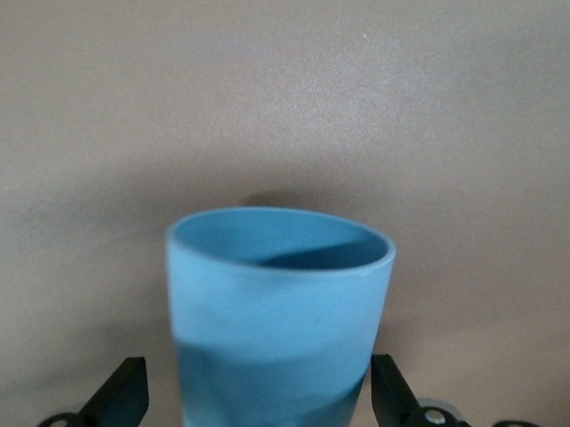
1. What distance separates the point at (372, 248) from the camera?
15 cm
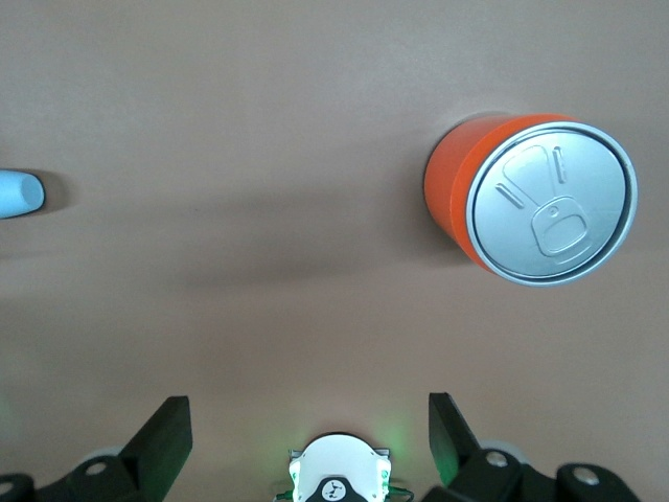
2. What distance separates the point at (213, 117) from the camera?
58 cm
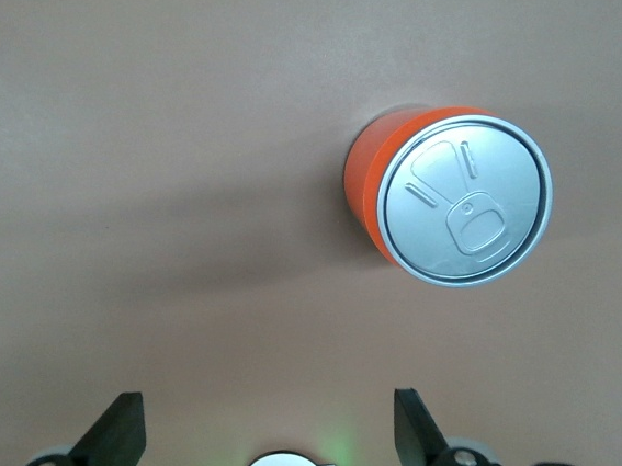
3. What distance separates the point at (7, 174) from the camera?
58 cm
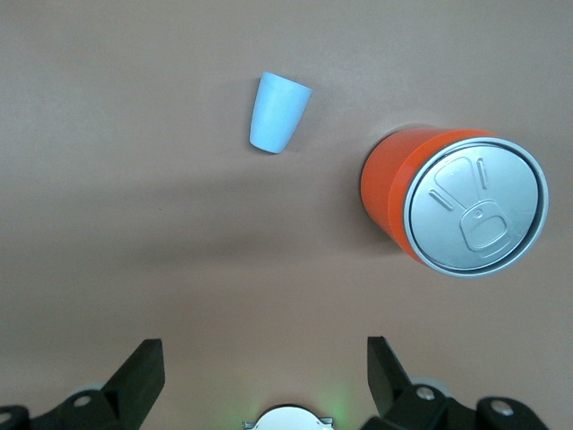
4. What distance separates the point at (319, 24) from the camera?
53 cm
